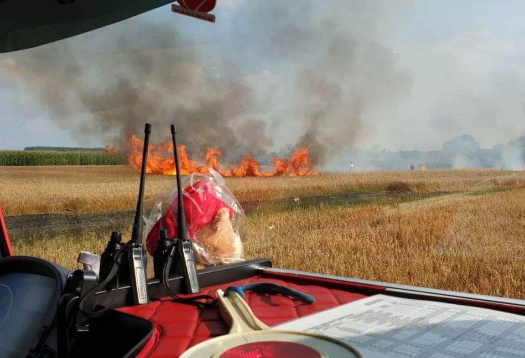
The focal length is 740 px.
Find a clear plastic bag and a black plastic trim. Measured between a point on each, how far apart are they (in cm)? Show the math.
Clear plastic bag: pixel (199, 218), depth ~ 129.7 cm
Black plastic trim: pixel (177, 281), depth ~ 114.0 cm
Offset in the image plane ~ 9.1 cm
Depth offset = 129.7 - 114.0 = 15.7 cm
Straight-line distance = sqrt(offset in the image plane**2 + depth offset**2) = sqrt(9.1**2 + 15.7**2) = 18.1 cm
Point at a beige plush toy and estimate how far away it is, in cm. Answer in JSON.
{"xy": [217, 242], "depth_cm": 129.9}
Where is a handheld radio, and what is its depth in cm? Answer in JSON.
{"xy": [178, 249], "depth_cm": 115.6}
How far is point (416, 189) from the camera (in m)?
1.423
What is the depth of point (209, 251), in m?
1.293
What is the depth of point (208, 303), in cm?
106.4
